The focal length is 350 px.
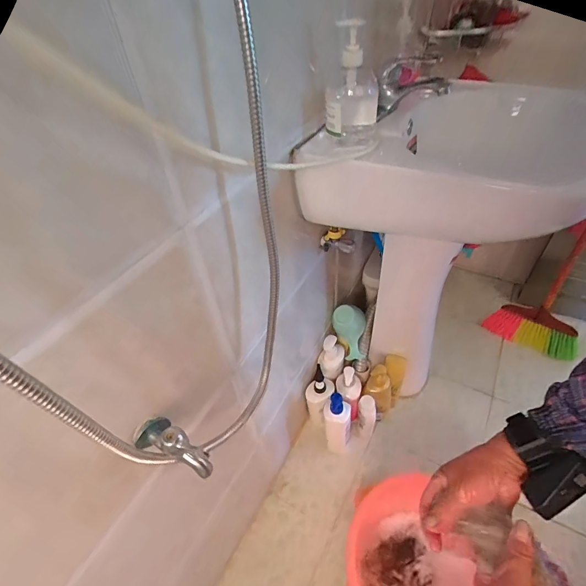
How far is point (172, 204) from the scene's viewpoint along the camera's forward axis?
0.368 metres

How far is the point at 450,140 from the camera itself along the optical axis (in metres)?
0.728

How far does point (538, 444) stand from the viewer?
0.381m

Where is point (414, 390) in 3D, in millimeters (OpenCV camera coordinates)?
(381, 306, 1104)

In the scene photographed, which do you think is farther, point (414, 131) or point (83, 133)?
point (414, 131)

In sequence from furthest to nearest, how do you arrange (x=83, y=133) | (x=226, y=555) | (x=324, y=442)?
1. (x=324, y=442)
2. (x=226, y=555)
3. (x=83, y=133)

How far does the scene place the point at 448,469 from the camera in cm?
42.4

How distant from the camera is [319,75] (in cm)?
52.5

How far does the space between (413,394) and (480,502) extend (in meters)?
0.744

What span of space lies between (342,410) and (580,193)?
2.171 feet

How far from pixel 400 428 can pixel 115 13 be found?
112.3cm

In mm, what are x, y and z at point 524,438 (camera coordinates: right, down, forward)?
(257, 162, 392)

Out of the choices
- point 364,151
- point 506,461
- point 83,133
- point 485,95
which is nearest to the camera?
point 83,133

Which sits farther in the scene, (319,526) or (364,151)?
(319,526)

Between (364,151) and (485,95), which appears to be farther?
(485,95)

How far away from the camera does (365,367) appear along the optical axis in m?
1.014

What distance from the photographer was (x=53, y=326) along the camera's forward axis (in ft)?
0.993

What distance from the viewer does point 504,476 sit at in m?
0.397

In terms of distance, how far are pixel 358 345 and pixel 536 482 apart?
2.023ft

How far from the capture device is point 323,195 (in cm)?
56.8

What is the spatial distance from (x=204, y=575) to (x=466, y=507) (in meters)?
0.745

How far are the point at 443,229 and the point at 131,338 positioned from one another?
0.454m

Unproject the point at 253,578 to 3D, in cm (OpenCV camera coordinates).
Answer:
(-9.7, 69.5, 86.0)
